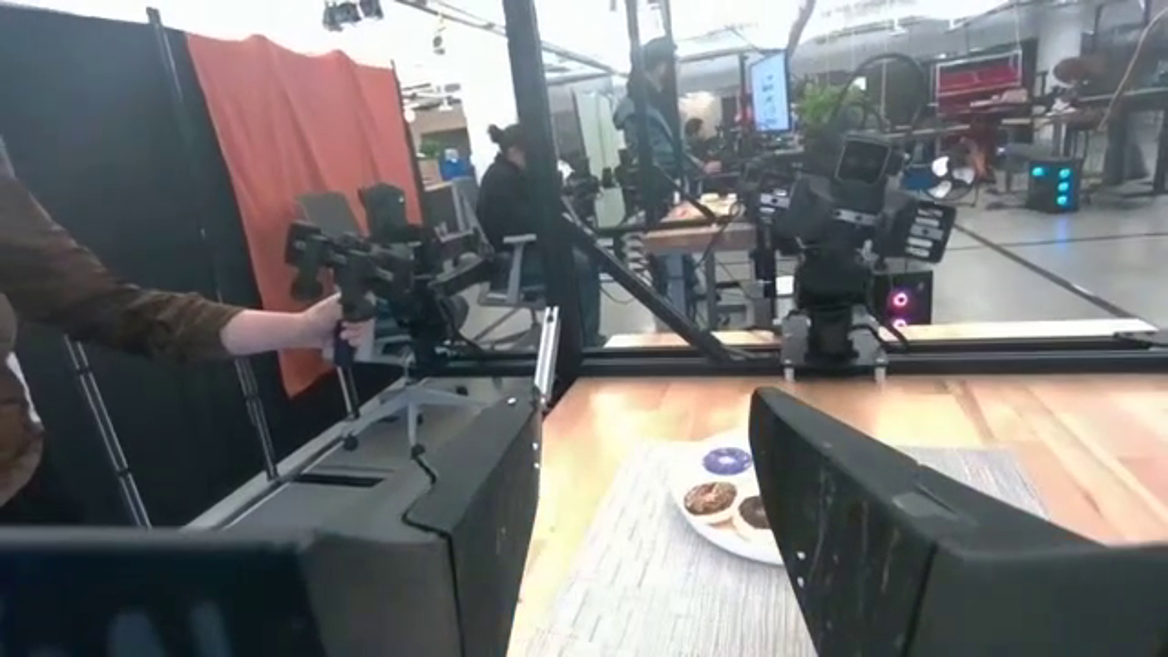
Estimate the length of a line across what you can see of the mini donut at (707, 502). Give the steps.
True size ≈ 4.1 cm
Edges: (683, 502), (732, 502)
Size in the image = 732 - 683 = 49 px
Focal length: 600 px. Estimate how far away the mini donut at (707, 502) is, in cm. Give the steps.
Depth = focal length * true size / size in the image = 600 * 4.1 / 49 = 50.2 cm
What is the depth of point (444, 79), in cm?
397.7
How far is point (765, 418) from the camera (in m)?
0.099
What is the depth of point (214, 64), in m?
2.170
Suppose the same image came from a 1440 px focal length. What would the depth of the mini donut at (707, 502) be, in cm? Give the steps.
Depth = focal length * true size / size in the image = 1440 * 4.1 / 49 = 120.5 cm
